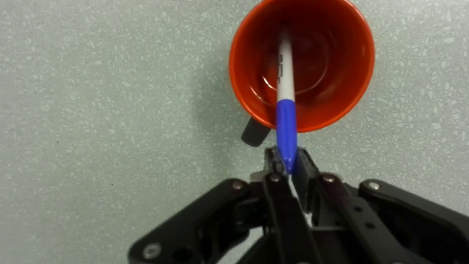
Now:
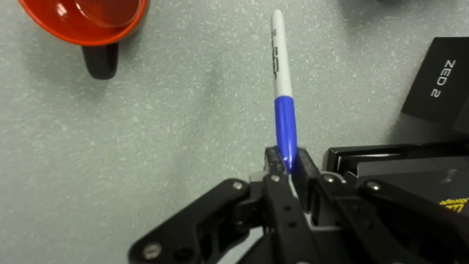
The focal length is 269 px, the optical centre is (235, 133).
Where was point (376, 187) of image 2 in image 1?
on the gripper
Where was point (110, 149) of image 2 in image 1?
hidden
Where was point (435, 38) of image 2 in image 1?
out of view
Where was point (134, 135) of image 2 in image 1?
hidden
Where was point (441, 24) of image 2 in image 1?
out of view
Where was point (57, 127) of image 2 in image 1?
[193, 168]
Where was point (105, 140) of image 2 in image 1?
hidden
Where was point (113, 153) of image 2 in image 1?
hidden
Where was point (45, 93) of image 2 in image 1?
[193, 135]
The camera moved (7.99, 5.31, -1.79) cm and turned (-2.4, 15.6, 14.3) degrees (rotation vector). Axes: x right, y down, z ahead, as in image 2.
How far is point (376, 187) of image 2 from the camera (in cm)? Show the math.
Same point in image 1: it moves with the camera, so can't triangulate
Estimated depth ≈ 11.7 cm
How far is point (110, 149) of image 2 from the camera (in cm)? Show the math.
Same point in image 1: hidden, so can't triangulate
Estimated depth ≈ 31.1 cm
